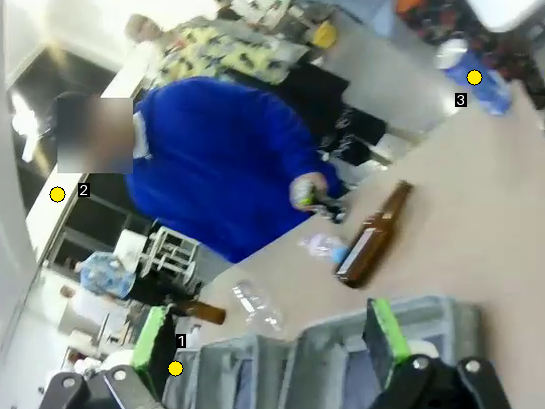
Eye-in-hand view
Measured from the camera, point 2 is 504 centimeters away.
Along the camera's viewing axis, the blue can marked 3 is 41 centimeters out.
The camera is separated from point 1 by 108 centimeters.
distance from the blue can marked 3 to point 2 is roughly 590 centimeters
